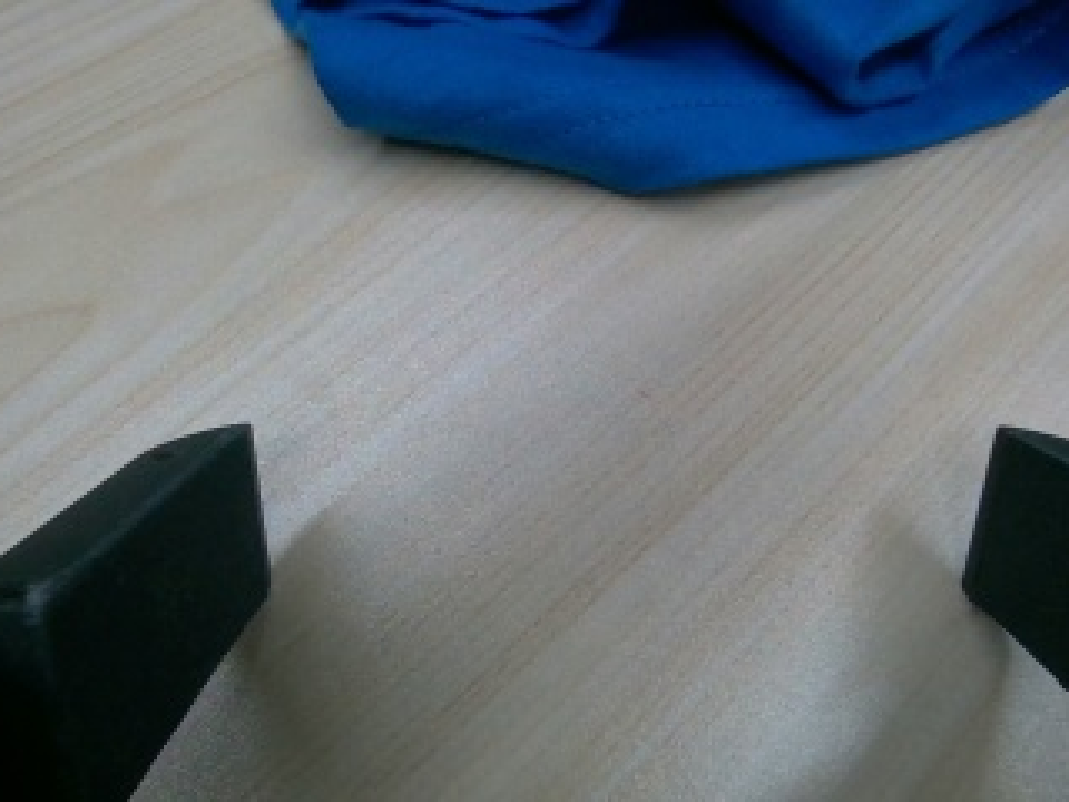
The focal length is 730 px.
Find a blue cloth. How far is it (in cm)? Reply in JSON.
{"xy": [653, 95], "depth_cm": 12.2}
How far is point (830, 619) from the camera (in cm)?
9.5
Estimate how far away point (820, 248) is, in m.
0.123
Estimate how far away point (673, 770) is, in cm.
8.7
